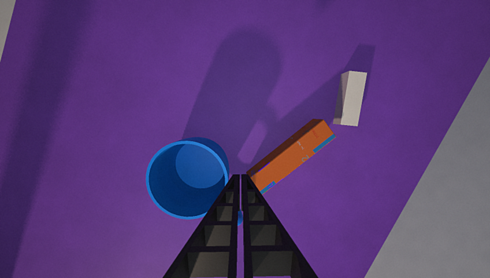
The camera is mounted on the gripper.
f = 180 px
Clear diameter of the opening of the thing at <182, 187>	7.2cm
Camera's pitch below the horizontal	82°
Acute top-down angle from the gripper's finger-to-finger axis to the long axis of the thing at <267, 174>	40°
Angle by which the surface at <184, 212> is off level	90°
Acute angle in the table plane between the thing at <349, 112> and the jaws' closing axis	85°
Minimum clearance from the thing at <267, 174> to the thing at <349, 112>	1.7cm
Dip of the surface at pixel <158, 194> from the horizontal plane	90°
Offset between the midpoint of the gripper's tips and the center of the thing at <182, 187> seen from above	5.2cm
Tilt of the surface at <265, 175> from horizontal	0°
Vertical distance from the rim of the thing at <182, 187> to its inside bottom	5.9cm
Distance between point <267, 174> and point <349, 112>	12.2cm
